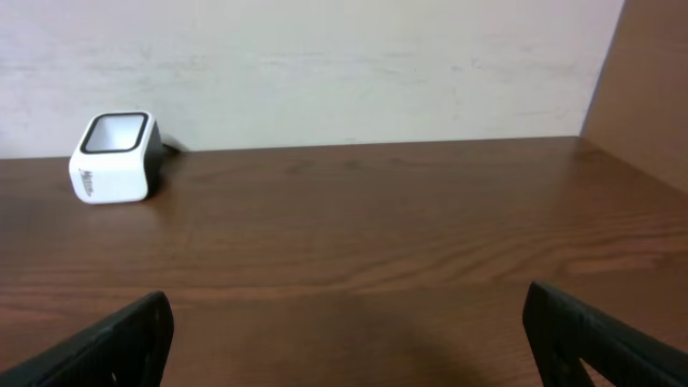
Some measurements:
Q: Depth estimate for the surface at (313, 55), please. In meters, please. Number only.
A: 0.541
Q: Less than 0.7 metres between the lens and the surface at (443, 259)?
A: Yes
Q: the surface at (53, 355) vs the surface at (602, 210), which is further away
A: surface at (602, 210)
